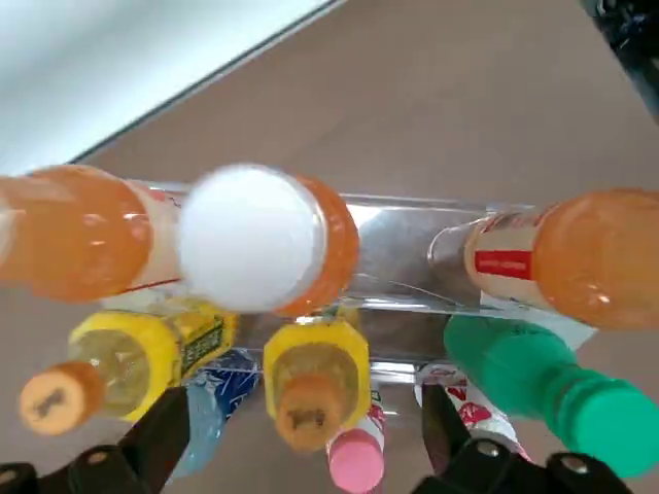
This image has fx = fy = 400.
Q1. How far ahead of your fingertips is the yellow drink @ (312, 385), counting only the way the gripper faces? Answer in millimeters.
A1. 18 mm

